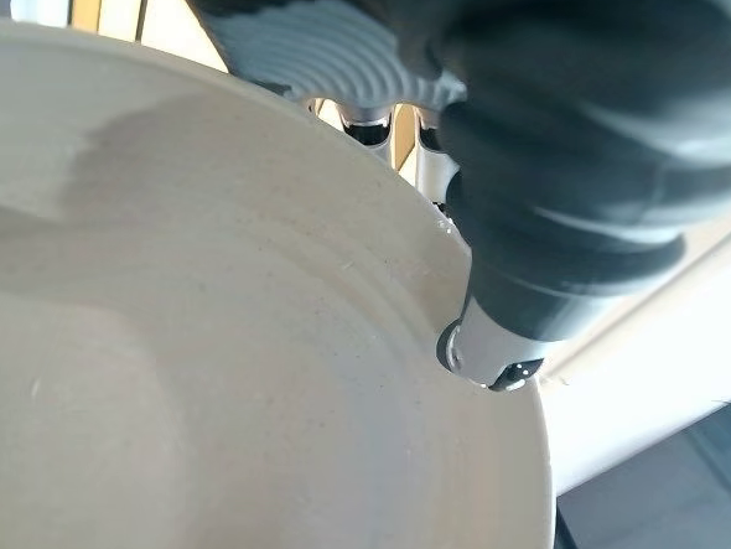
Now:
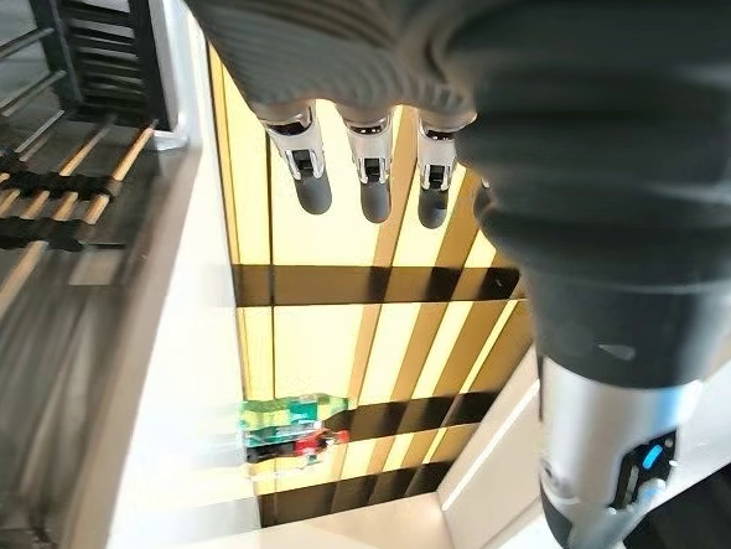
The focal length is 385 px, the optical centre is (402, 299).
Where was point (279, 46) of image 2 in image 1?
on the gripper
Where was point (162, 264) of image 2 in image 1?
out of view
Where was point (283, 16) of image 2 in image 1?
on the gripper
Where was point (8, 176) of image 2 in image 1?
out of view
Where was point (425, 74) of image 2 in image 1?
on the gripper
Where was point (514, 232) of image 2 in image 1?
on the gripper
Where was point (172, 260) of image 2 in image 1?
out of view
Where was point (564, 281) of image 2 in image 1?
on the gripper
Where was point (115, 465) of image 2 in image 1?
out of view
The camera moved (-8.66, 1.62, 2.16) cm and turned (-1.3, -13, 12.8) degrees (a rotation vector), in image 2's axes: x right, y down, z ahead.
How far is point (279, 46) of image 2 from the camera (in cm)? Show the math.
Same point in image 1: it moves with the camera, so can't triangulate
Estimated depth ~ 7.6 cm
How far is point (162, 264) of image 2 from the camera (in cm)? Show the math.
Same point in image 1: out of view, so can't triangulate
Estimated depth ~ 25.6 cm
